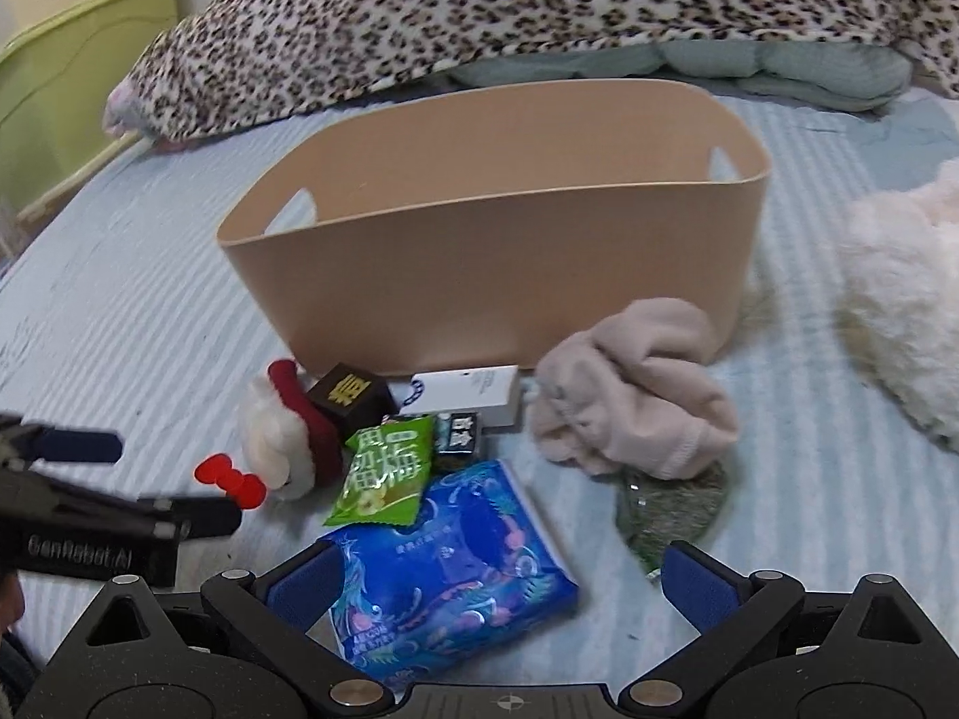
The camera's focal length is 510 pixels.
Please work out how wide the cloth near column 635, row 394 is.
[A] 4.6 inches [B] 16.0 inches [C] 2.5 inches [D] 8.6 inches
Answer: [C] 2.5 inches
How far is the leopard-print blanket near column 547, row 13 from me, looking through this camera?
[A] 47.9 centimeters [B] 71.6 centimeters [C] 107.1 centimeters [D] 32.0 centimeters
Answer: [A] 47.9 centimeters
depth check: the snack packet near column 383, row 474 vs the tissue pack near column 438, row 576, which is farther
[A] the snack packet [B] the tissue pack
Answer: [A] the snack packet
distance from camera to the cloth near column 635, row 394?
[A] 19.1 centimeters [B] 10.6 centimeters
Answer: [A] 19.1 centimeters
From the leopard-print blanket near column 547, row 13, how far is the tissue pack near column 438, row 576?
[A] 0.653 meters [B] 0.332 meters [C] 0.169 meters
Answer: [A] 0.653 meters
